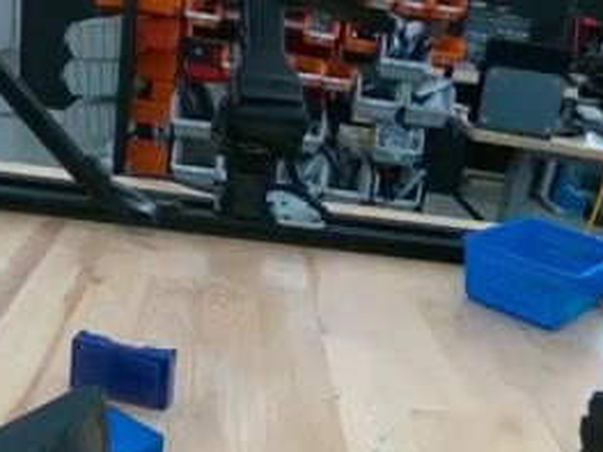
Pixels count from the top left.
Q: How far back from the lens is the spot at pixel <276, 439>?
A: approximately 425 millimeters
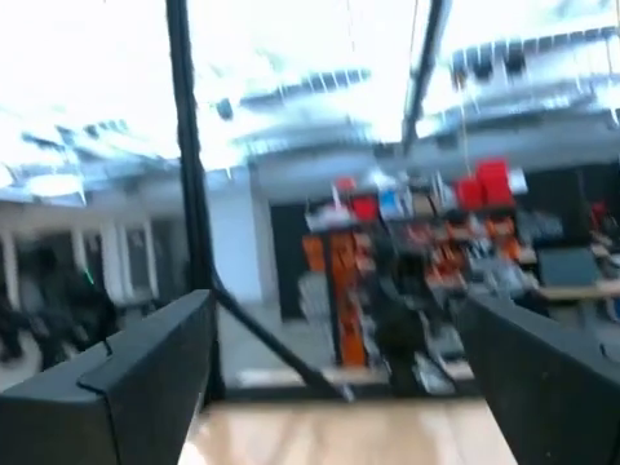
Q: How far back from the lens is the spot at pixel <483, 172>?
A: approximately 2006 millimeters
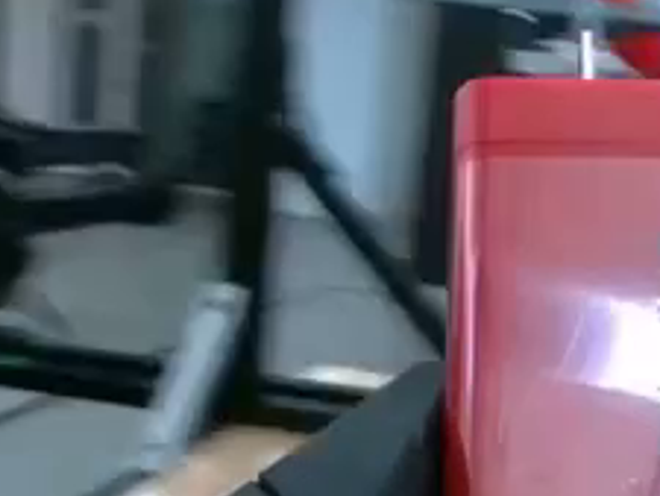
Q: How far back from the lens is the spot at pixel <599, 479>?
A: approximately 81 millimeters
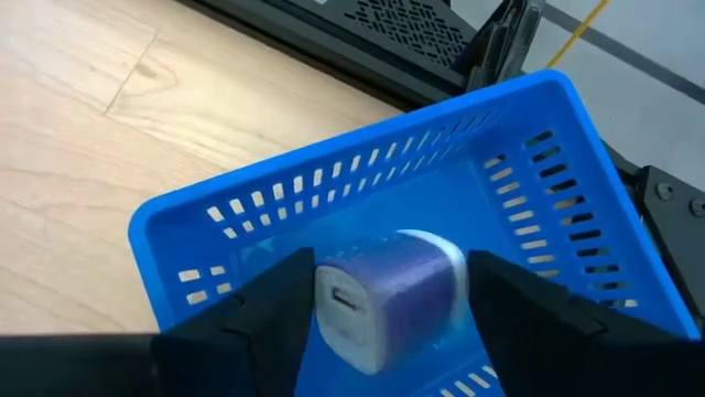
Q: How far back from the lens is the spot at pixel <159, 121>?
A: approximately 154 millimeters
